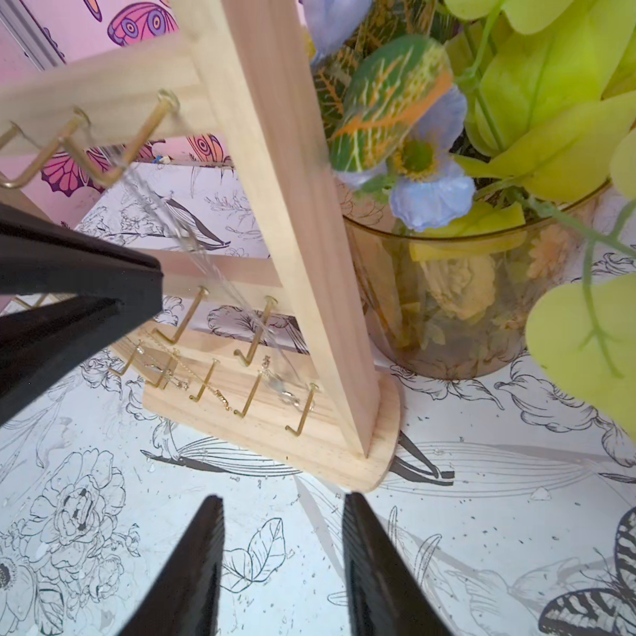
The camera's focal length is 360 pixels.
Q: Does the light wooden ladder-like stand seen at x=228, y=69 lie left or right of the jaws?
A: Pretty sure it's left.
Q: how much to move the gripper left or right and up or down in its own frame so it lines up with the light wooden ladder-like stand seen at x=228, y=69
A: Go 1.2 cm left and 9.7 cm up.
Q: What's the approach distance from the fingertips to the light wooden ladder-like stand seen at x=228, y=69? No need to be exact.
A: Close to 1 inch.
